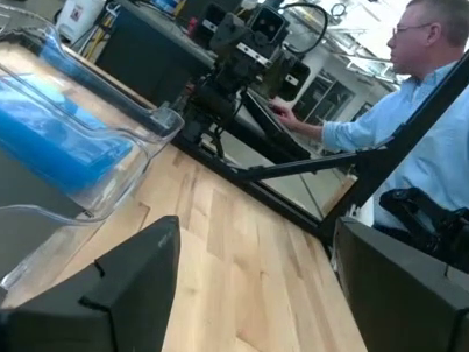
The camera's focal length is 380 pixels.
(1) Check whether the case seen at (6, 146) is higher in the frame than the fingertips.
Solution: yes
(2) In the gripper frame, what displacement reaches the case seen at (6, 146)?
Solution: left by 7.6 in, down by 1.4 in, forward by 8.0 in
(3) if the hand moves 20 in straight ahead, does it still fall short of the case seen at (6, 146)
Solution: no
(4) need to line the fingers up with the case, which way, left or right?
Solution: left
